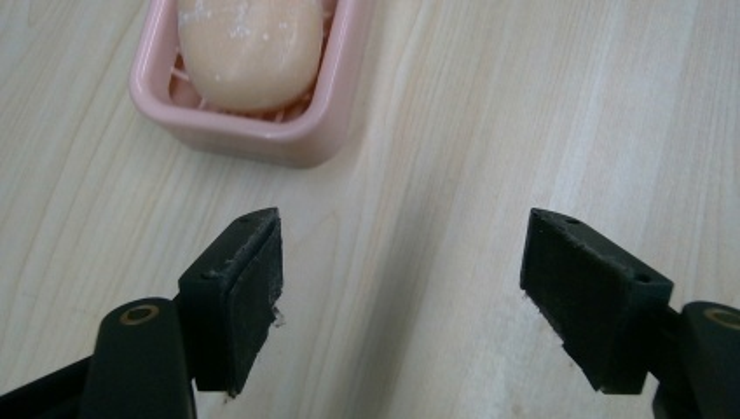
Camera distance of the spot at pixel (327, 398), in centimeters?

15.7 centimeters

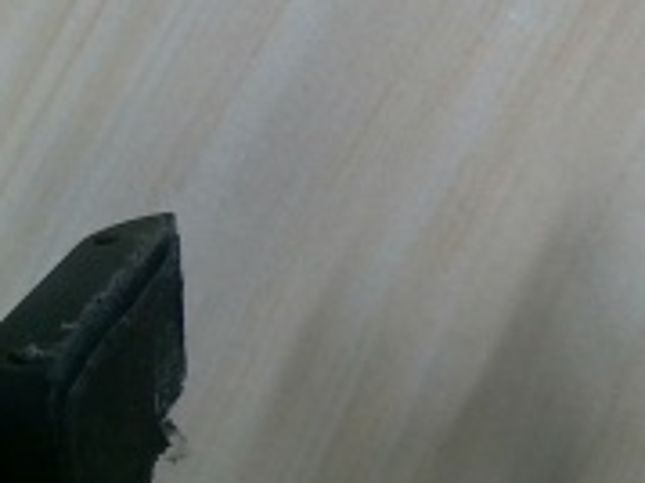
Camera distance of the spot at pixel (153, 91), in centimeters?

14.5 centimeters

